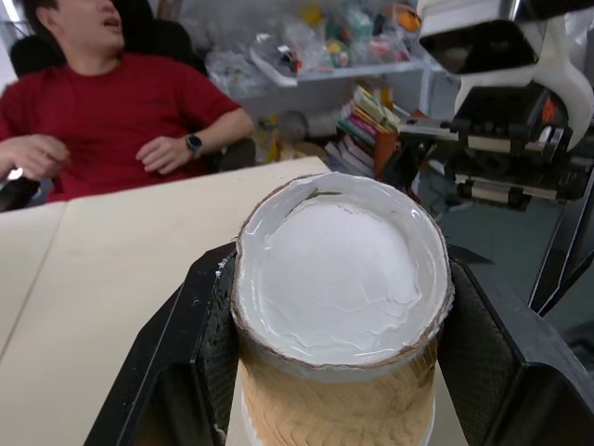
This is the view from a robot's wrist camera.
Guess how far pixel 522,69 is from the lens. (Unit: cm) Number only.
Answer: 17
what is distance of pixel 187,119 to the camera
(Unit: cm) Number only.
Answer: 95
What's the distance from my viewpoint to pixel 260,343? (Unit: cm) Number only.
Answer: 7
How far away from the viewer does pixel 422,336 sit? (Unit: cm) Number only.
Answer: 7
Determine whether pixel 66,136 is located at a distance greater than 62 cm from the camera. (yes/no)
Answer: yes
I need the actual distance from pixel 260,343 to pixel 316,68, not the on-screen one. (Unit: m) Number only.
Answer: 1.25
